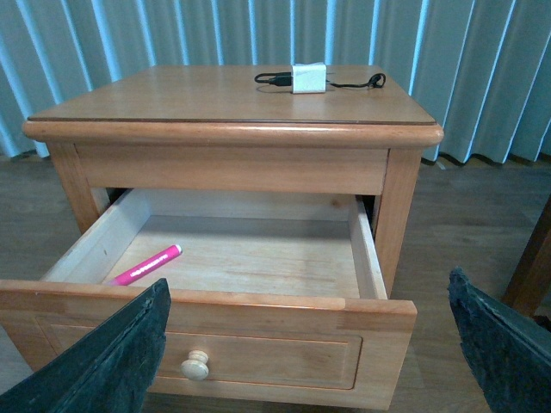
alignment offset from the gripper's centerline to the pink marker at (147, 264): left: 18.2 cm, down: 22.5 cm
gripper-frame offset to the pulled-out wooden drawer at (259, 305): left: 2.2 cm, down: 13.3 cm, forward: 12.3 cm
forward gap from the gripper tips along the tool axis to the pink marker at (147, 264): 28.7 cm
